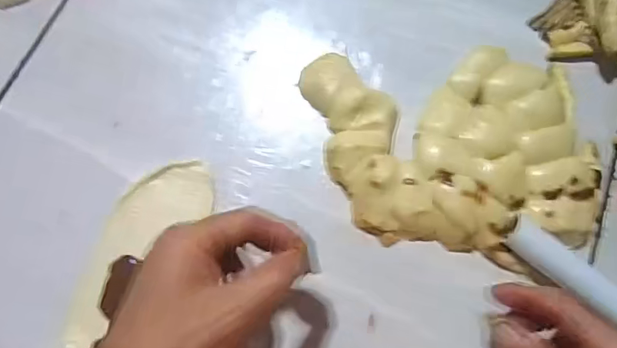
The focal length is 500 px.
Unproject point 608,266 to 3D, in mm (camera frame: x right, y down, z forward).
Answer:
(235, 71, 375)

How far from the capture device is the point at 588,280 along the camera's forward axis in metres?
0.36

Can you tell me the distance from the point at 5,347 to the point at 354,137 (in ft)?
1.20

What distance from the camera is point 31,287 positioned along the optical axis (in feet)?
1.65

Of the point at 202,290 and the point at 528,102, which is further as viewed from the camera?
the point at 528,102

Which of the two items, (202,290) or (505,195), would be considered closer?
(202,290)

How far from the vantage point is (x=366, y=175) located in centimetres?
38.4

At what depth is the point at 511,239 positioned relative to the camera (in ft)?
1.20

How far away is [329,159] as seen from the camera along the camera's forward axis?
0.40m

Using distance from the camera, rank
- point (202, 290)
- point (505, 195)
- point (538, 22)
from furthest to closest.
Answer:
point (538, 22)
point (505, 195)
point (202, 290)

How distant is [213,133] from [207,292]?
19.7cm

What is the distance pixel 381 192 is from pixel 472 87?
0.385ft

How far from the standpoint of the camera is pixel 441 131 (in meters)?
0.39

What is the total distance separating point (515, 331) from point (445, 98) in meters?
0.19

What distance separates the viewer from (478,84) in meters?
0.40

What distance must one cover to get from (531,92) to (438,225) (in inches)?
5.35

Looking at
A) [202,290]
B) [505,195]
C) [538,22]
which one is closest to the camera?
[202,290]

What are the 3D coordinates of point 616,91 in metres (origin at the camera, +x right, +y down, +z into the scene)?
(0.271, -0.072, 0.405)

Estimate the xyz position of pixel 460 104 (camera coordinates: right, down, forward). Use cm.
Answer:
(12.6, -5.8, 39.4)

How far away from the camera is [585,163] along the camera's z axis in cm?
37.7

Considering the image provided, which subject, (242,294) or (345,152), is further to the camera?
(345,152)

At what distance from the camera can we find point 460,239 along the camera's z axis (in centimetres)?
37.3

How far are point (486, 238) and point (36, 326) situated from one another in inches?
16.45
